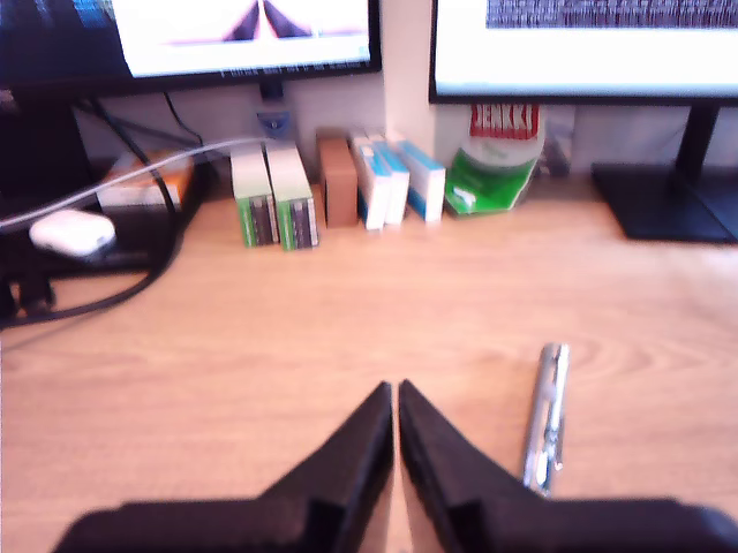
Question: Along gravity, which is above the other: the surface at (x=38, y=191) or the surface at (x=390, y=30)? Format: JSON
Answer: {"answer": "surface at (x=390, y=30)"}

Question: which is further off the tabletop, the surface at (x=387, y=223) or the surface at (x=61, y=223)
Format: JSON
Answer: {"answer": "surface at (x=61, y=223)"}

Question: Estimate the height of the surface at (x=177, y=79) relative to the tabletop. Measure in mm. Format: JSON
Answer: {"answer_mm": 132}

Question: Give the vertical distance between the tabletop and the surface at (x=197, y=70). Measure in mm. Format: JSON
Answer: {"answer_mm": 137}

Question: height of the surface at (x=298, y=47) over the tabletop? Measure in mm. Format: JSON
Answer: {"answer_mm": 148}

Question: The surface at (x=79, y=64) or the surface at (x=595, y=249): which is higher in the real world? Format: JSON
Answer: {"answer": "surface at (x=79, y=64)"}

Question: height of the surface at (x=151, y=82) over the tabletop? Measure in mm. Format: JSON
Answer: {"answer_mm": 132}

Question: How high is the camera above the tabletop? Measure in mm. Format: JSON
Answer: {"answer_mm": 220}

